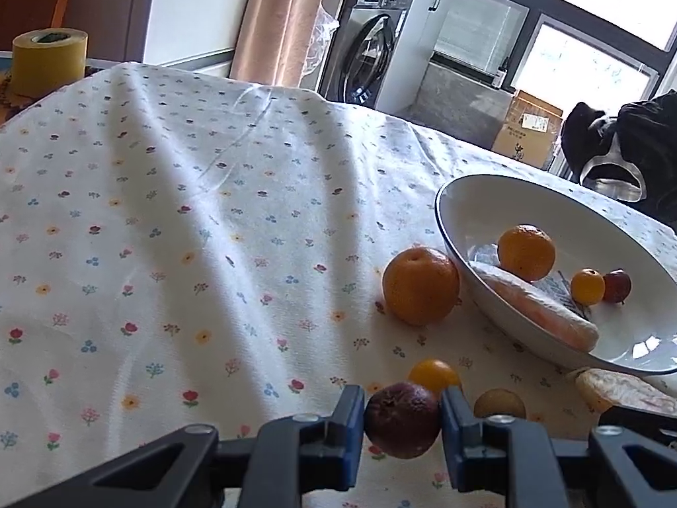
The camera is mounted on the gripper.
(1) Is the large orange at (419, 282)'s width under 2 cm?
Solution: no
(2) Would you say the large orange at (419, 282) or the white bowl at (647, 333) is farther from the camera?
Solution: the white bowl
